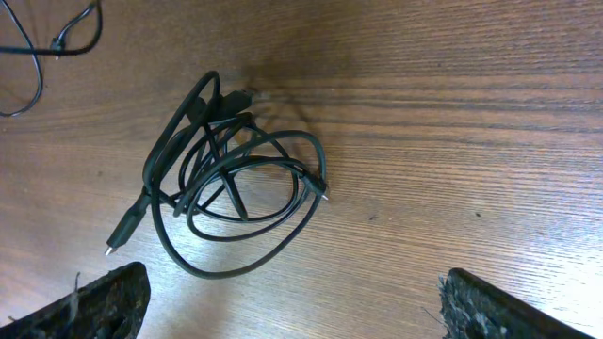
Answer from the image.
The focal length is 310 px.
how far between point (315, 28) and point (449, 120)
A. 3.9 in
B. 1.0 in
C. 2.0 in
A. 3.9 in
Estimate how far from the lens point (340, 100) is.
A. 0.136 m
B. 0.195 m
B. 0.195 m
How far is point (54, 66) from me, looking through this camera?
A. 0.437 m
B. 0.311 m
B. 0.311 m
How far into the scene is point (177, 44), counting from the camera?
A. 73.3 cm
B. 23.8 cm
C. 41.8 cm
B. 23.8 cm
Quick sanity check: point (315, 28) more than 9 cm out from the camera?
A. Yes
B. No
A. Yes
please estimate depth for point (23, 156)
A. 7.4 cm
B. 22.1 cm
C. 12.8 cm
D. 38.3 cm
D. 38.3 cm
